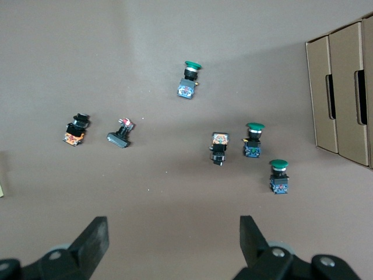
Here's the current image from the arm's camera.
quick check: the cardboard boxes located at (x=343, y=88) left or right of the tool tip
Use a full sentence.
For alignment with the cardboard boxes located at (x=343, y=88), the direction of travel is right.

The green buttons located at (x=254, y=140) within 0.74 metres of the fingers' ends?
Yes

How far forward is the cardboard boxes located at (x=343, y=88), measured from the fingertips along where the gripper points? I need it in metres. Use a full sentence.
The approach depth from the fingertips to the cardboard boxes located at (x=343, y=88) is about 0.252 metres.

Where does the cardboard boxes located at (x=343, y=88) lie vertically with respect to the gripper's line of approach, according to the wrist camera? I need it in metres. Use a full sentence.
To line the gripper up with the cardboard boxes located at (x=343, y=88) in its own frame, it must move 0.126 metres up.

